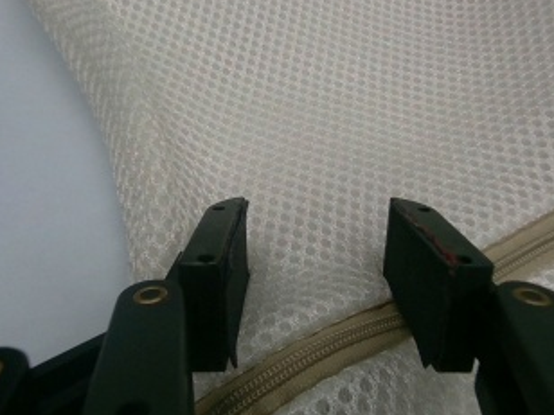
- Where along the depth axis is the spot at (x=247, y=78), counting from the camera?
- 15.3 cm
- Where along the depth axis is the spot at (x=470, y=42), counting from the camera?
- 16.7 cm
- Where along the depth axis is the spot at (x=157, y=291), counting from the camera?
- 6.8 cm
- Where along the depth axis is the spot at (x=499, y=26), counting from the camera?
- 16.5 cm
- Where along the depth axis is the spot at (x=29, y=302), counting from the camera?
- 10.6 cm
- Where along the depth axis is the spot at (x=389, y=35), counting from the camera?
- 16.9 cm
